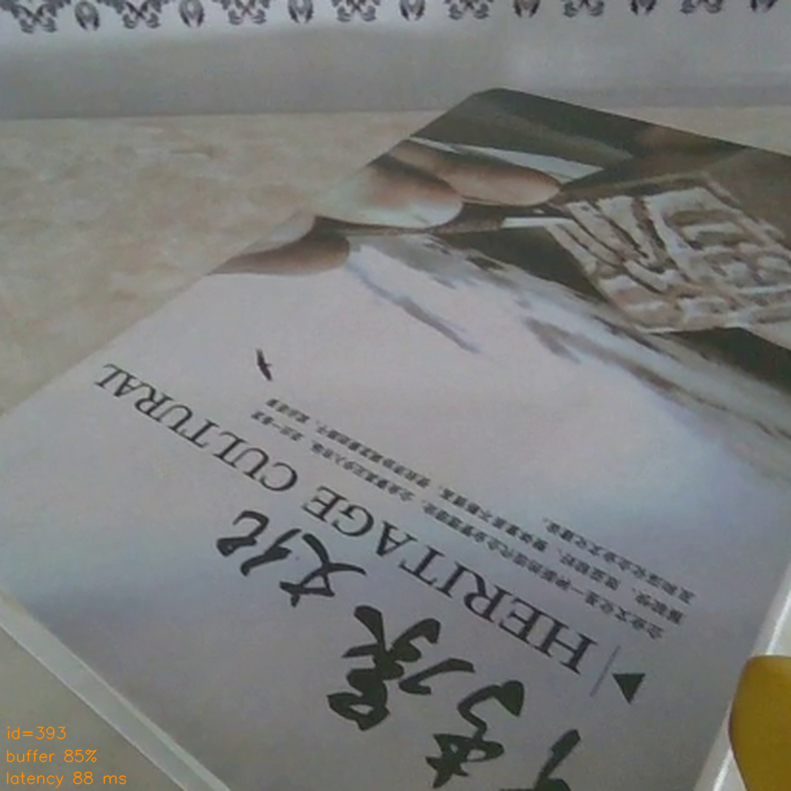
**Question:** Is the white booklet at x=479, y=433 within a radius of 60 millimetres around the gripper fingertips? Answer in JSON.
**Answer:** {"estimate": false}

